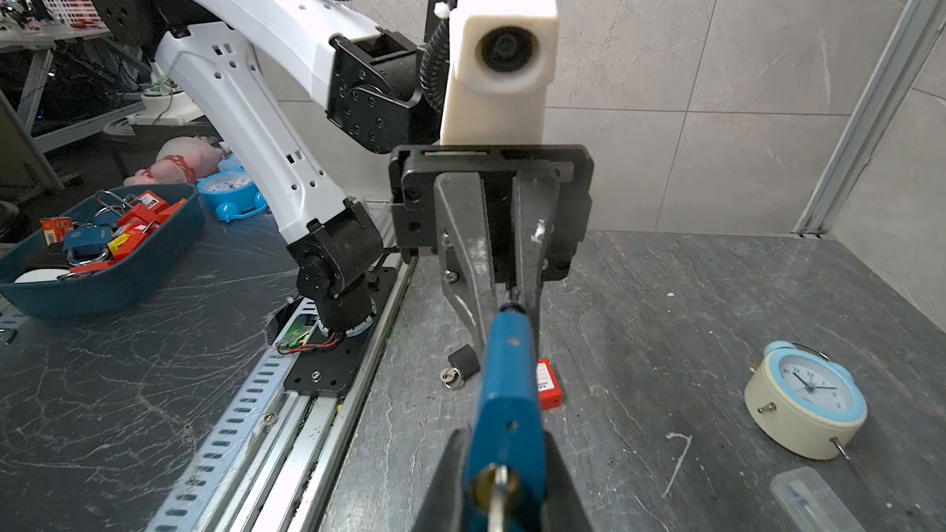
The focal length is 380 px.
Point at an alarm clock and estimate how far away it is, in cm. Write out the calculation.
Location: (806, 404)
Endpoints: (784, 447), (827, 359)
Size in pixels = sqrt((827 - 784)^2 + (447 - 359)^2) = 98 px
True size: about 9.4 cm
Depth = focal length * true size / size in pixels = 380 * 9.4 / 98 = 36.4 cm
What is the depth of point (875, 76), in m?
0.579
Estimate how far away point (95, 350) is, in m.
0.451
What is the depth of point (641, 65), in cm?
60.1
